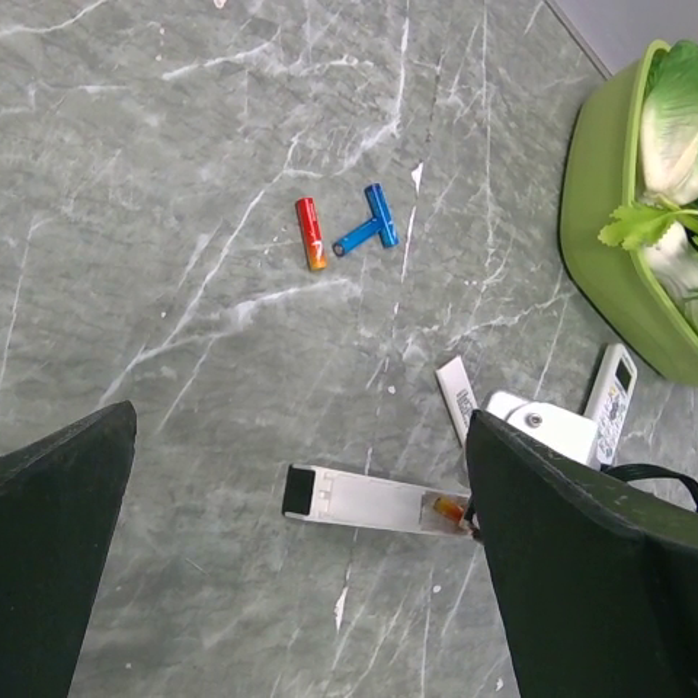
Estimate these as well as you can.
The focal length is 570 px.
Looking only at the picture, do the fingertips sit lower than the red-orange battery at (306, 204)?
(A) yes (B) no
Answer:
A
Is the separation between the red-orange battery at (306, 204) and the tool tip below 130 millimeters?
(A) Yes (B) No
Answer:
B
